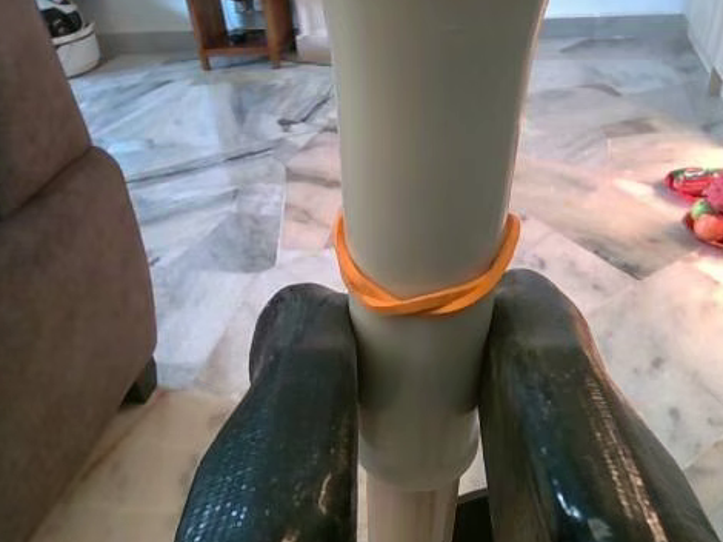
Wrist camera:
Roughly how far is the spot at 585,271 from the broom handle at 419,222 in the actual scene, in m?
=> around 1.281 metres
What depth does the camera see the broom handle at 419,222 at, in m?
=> around 0.070 metres
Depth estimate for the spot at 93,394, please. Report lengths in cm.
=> around 89.5 centimetres
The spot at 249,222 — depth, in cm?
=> around 156.2 centimetres
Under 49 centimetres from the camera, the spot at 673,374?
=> no
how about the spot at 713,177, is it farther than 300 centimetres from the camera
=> no
